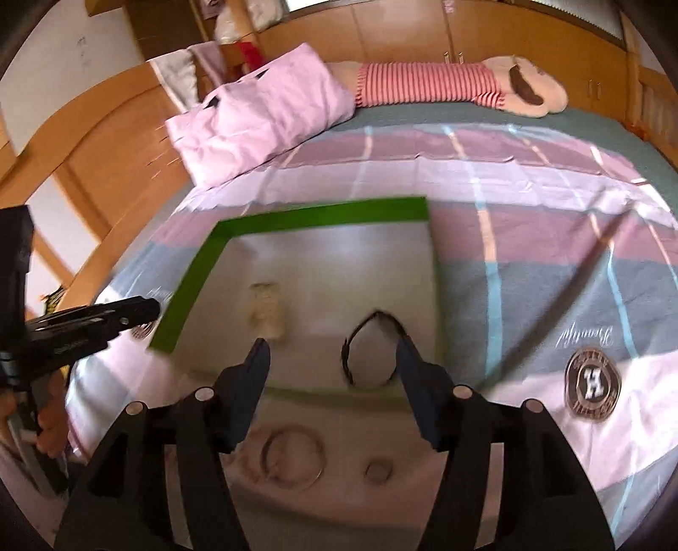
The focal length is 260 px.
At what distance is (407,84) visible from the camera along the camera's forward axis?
0.699 metres

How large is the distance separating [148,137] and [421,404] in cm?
80.8

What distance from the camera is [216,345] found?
284 millimetres

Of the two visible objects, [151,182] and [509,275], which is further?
[151,182]

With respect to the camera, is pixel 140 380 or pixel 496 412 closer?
pixel 496 412

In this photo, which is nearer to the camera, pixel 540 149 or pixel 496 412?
pixel 496 412

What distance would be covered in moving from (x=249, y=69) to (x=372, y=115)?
2.012 feet

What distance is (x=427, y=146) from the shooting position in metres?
0.485

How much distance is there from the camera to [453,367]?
0.205 m

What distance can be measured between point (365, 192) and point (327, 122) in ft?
1.289

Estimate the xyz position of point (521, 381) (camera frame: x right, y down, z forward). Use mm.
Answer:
(162, 91, 170)

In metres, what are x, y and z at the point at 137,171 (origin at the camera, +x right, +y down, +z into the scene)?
(-0.516, -0.276, 0.498)

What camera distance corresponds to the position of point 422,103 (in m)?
0.732

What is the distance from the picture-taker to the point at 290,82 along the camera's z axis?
0.595 metres

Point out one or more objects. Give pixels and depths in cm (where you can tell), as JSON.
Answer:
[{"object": "thin bangle", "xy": [292, 458]}, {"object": "small ring", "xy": [377, 471]}, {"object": "green box", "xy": [186, 284], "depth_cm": 27.5}, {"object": "striped plush toy", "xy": [445, 85], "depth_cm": 65.7}, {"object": "cream watch", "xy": [265, 312]}, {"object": "black watch", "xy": [373, 352], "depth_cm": 23.6}]

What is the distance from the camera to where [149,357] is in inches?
11.68

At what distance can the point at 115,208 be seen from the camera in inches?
17.91

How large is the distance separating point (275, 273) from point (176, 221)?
0.387m
